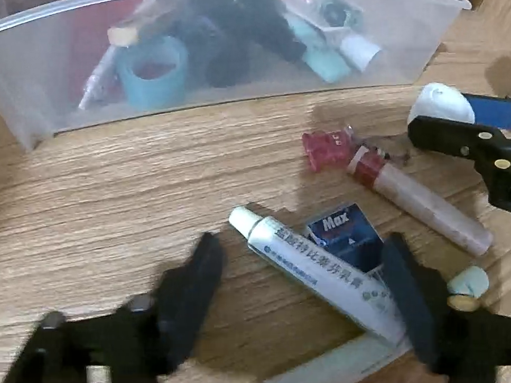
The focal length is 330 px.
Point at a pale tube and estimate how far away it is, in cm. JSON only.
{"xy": [329, 370], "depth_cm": 9.2}
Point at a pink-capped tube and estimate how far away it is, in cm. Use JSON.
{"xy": [408, 193], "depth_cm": 14.9}
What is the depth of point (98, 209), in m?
0.122
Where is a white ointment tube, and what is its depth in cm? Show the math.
Position in the image: (303, 264)
Edges: (308, 288), (332, 254)
Apparent size = sqrt((332 - 308)^2 + (288 - 254)^2) = 42 px
Actual size: about 1.5 cm
Depth = focal length * actual size / apparent size = 330 * 1.5 / 42 = 11.8 cm
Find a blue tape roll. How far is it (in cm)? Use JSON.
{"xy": [152, 71], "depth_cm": 13.4}
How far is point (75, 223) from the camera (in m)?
0.115
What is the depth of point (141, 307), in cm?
6.9
